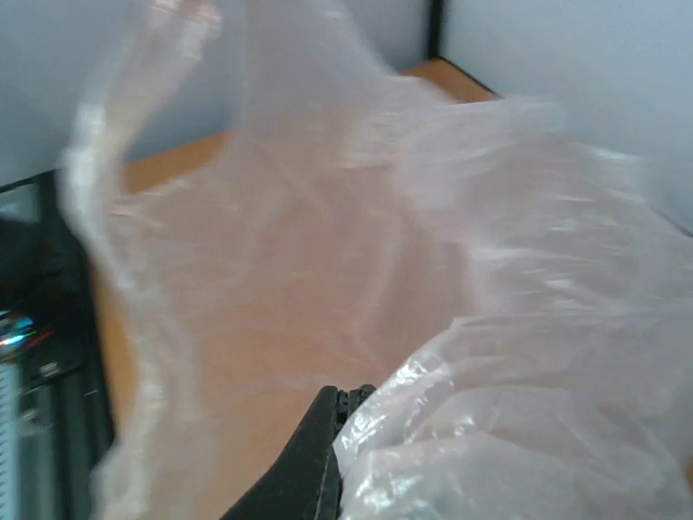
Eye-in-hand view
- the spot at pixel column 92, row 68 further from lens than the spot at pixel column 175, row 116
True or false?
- false
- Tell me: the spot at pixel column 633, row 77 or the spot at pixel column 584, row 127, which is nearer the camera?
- the spot at pixel column 633, row 77
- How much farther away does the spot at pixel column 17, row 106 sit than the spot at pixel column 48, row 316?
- 12.5cm
